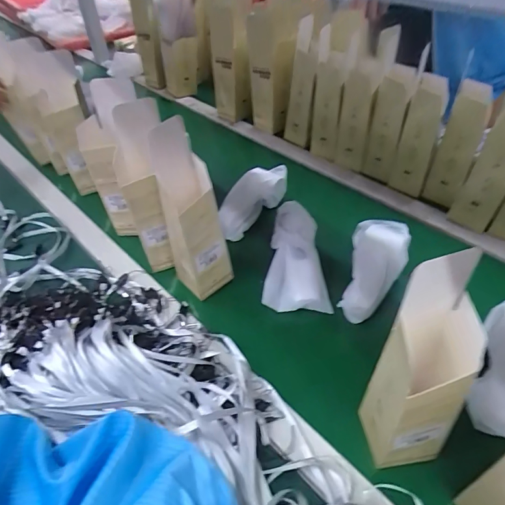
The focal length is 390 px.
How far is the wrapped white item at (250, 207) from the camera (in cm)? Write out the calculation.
Endpoints: (221, 226), (286, 166)
Real size ≈ 15.2 cm
Size in the image = √((286 - 221)² + (226 - 166)²) = 88 px
Distance from the camera = focal length × real size / size in the image = 390 × 15.2 / 88 = 67.4 cm
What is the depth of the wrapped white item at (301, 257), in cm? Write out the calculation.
Endpoints: (295, 200), (290, 311)
Real size ≈ 16.0 cm
Size in the image = √((295 - 290)² + (311 - 200)²) = 111 px
Distance from the camera = focal length × real size / size in the image = 390 × 16.0 / 111 = 56.2 cm
